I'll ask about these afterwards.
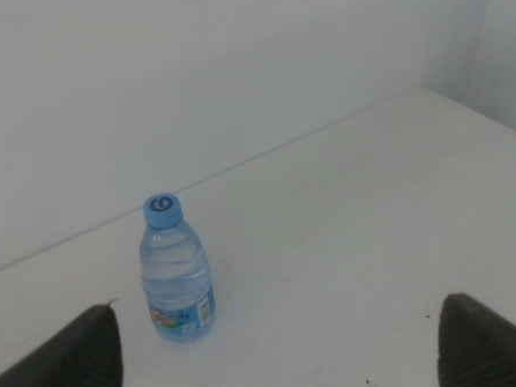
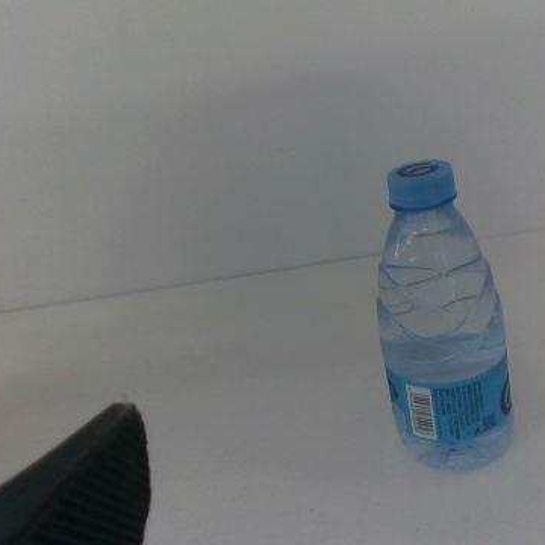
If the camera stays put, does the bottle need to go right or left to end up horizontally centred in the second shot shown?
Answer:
left
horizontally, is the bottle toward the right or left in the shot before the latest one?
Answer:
left
